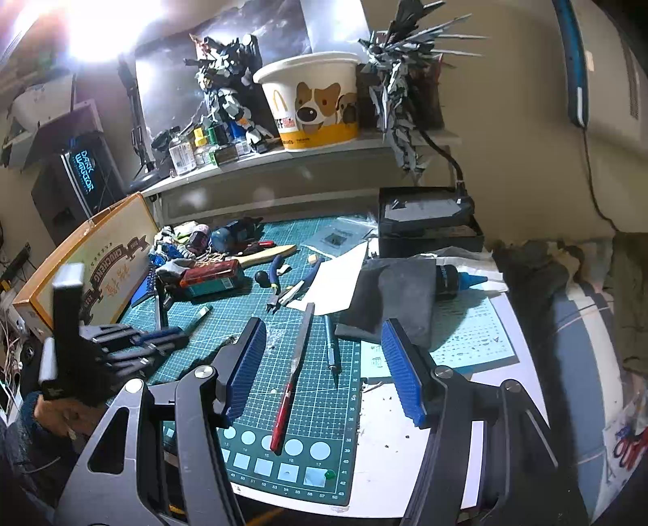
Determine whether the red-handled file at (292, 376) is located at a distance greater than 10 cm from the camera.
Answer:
Yes
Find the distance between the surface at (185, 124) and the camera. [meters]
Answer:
Around 0.478 m
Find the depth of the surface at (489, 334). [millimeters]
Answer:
Around 210 mm
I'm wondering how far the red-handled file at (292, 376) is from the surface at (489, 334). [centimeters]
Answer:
Around 20.7 cm
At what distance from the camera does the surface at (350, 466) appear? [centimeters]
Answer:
Around 14.8 cm
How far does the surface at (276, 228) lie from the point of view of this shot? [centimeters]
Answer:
Around 48.1 cm
